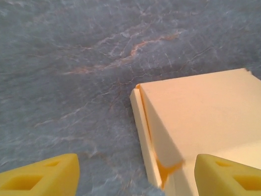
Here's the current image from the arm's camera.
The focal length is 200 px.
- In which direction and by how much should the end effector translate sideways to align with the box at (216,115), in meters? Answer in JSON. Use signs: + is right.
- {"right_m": 0.073}
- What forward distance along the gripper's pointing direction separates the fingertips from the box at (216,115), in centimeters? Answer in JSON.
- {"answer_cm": 8.4}
